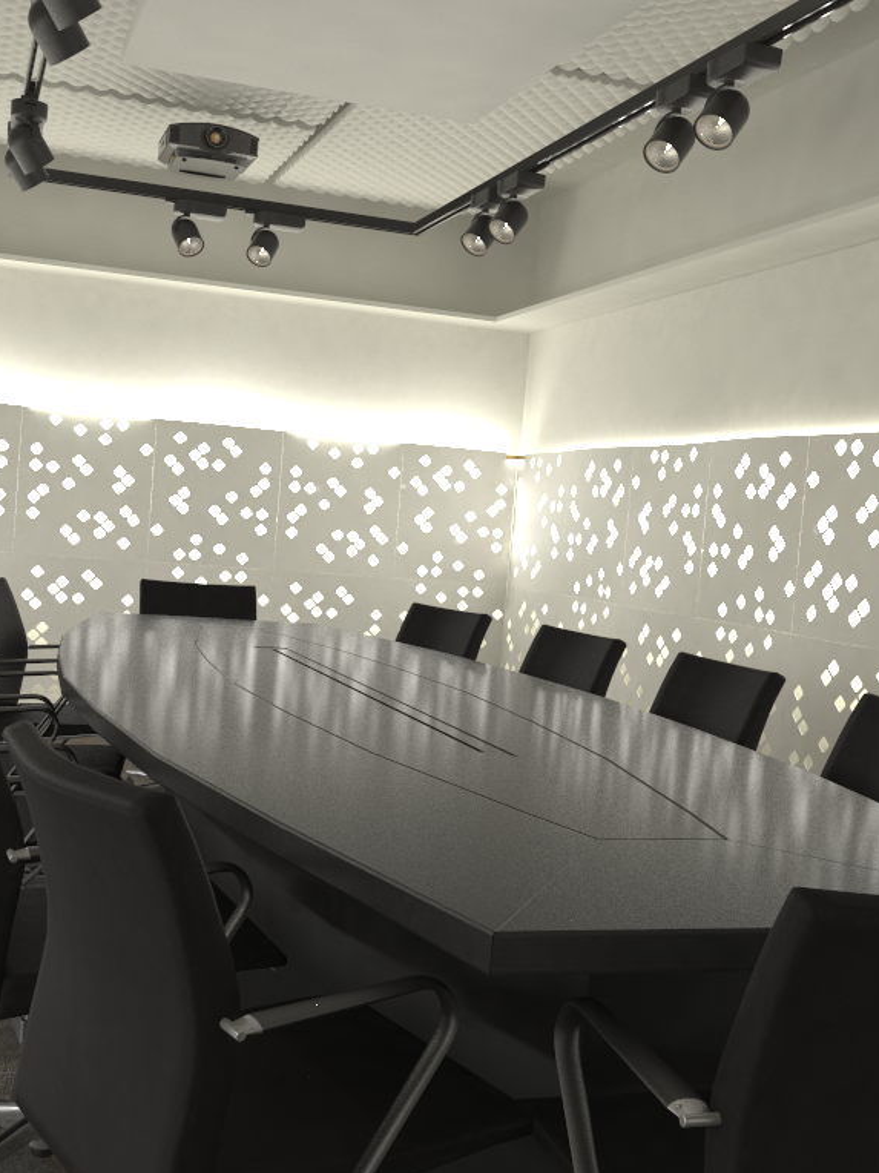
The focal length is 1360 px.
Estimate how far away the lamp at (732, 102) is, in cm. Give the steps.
Edge pixels: (767, 44), (705, 146)
Actual span ≈ 25.7 cm
Apparent span = √((767 − 705)² + (146 − 44)²) = 119 px
Depth = focal length × actual span / apparent span = 1360 × 25.7 / 119 = 293.7 cm
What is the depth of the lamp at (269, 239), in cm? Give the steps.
Edge pixels: (254, 222), (305, 222)
Actual span ≈ 17.9 cm
Apparent span = 305 − 254 = 51 px
Depth = focal length × actual span / apparent span = 1360 × 17.9 / 51 = 477.3 cm
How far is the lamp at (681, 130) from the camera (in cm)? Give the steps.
Edge pixels: (691, 74), (660, 172)
Actual span ≈ 23.8 cm
Apparent span = √((691 − 660)² + (172 − 74)²) = 103 px
Depth = focal length × actual span / apparent span = 1360 × 23.8 / 103 = 314.3 cm
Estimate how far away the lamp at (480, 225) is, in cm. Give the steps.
Edge pixels: (491, 184), (472, 255)
Actual span ≈ 23.2 cm
Apparent span = √((491 − 472)² + (255 − 184)²) = 73 px
Depth = focal length × actual span / apparent span = 1360 × 23.2 / 73 = 432.2 cm
